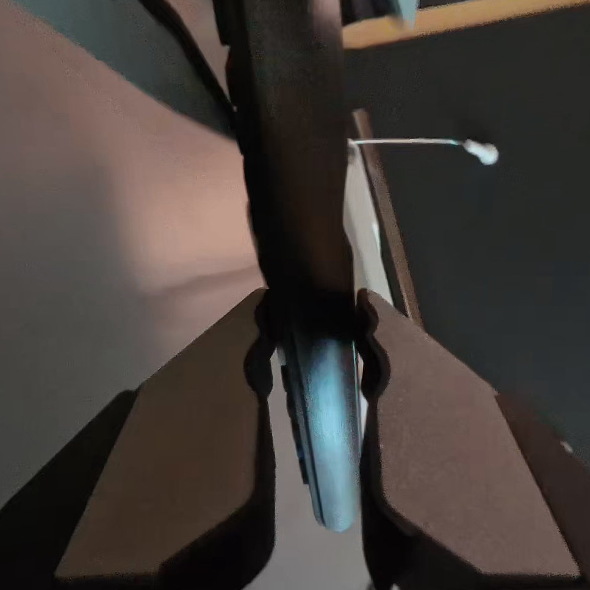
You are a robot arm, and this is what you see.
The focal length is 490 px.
Seen from the camera, the spot at (371, 71) lies at a depth of 0.293 m.
From the viewpoint of this photo, the spot at (509, 261) is 0.290 m away.
In the depth comparison of the spot at (75, 269) and the spot at (342, 255), the closer one is the spot at (342, 255).
From the spot at (509, 261) to the spot at (342, 255) it is 0.215 m.
The camera sees the spot at (493, 271) at a depth of 0.288 m.
The nearer to the camera, of the spot at (21, 29) and the spot at (584, 293), is the spot at (21, 29).
The segment joining the spot at (75, 269) and the spot at (371, 71) has a length of 0.196 m.
A straight line from the spot at (21, 29) to the spot at (584, 293) would be 0.319 m long.
